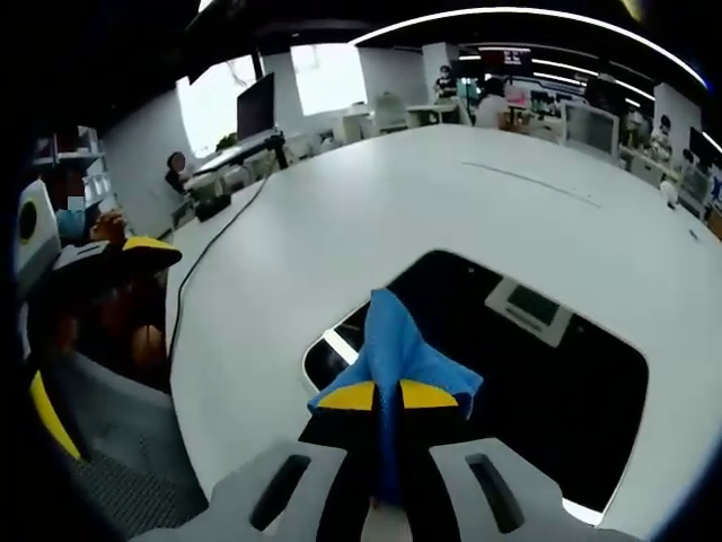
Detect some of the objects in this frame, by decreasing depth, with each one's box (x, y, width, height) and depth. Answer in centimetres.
office chair: [373, 91, 34, 43]; 294.8 cm
office chair: [170, 195, 24, 36]; 168.4 cm
black computer monitor: [237, 73, 37, 68]; 62.6 cm

